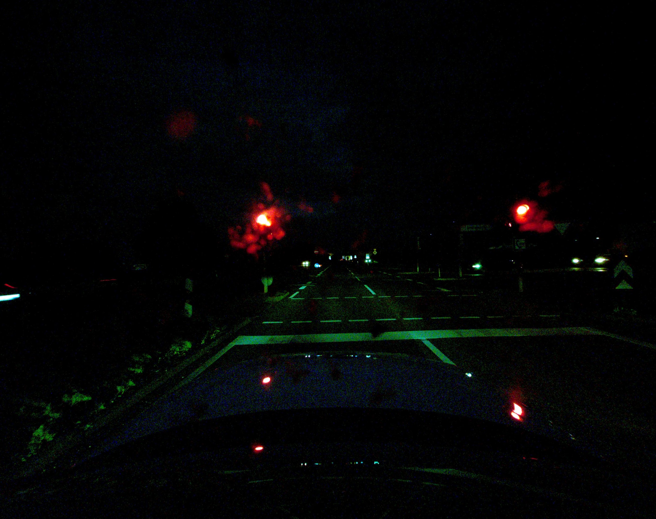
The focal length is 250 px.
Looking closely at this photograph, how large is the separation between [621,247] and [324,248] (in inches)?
1215

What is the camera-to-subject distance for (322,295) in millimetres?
10527

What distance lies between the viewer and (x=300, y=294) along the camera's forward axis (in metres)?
10.9

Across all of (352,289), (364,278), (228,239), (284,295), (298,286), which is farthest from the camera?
(228,239)

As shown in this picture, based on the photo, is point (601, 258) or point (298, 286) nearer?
point (298, 286)

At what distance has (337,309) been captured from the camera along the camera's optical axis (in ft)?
25.3

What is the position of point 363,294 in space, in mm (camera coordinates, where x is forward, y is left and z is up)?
(10527, -1323, -1557)

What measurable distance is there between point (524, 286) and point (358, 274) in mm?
14715

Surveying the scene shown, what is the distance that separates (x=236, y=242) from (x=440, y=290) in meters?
31.2

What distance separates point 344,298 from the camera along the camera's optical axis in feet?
31.1

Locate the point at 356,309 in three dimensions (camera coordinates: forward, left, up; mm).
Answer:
(7585, -730, -1549)

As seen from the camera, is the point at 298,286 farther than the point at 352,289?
Yes

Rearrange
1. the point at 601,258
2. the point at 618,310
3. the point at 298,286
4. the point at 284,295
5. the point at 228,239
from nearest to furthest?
the point at 618,310 → the point at 284,295 → the point at 298,286 → the point at 601,258 → the point at 228,239

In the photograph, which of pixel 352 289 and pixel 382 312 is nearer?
pixel 382 312

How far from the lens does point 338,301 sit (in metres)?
8.92

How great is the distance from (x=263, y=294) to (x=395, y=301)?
5.51 meters

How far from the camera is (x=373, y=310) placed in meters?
7.23

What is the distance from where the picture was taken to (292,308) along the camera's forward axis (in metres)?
7.77

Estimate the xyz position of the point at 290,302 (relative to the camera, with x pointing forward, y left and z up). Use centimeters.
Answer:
(882, 152, -159)

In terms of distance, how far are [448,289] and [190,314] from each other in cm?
1128

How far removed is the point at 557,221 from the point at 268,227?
12.3 meters

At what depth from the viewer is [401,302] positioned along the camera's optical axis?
8318mm

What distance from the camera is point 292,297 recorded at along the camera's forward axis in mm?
9961
